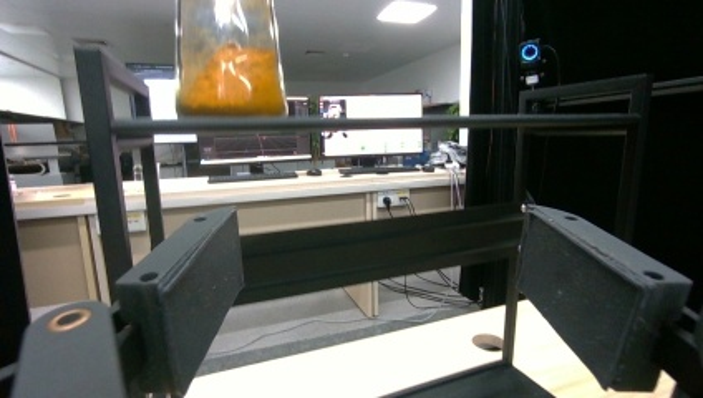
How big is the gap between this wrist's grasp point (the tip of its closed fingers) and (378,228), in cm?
19.2

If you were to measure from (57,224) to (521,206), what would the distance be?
147.3 centimetres

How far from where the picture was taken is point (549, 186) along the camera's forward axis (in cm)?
127.9

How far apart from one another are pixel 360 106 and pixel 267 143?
50.1cm

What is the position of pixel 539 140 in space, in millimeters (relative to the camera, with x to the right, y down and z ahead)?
(684, -210, 1288)

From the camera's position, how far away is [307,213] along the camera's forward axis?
1.53m

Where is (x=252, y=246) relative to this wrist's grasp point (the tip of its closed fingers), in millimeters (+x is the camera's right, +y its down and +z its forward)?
(-82, 28, 151)

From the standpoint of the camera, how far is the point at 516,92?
4.176ft

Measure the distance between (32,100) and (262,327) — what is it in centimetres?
545.4

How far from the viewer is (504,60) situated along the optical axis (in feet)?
4.10

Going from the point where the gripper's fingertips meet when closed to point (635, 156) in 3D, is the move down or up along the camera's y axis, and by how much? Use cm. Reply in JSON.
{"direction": "up", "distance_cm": 3.8}

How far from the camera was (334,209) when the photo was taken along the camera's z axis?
5.122 feet

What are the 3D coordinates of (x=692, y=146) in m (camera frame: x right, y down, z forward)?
(0.867, -0.131, 0.904)

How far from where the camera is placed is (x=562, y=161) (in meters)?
1.22

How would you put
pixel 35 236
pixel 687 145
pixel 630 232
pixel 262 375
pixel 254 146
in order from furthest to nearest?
pixel 254 146, pixel 35 236, pixel 687 145, pixel 262 375, pixel 630 232

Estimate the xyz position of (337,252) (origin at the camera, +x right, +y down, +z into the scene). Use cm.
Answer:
(-1.0, 4.4, 29.0)

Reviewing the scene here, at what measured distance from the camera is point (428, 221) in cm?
32.1

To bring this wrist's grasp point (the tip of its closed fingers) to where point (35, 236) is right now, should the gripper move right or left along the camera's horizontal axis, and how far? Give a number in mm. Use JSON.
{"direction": "left", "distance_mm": 1088}

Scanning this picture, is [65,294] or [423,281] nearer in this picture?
[65,294]

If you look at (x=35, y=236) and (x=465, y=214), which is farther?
(x=35, y=236)

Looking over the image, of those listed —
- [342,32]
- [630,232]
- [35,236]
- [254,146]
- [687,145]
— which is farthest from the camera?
[342,32]

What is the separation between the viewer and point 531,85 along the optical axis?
1.23 metres

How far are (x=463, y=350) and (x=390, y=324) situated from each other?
4.129ft

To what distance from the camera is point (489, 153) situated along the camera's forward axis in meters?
1.39

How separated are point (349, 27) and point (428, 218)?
4.67 metres

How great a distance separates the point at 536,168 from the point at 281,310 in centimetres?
137.7

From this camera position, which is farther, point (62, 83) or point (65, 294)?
point (62, 83)
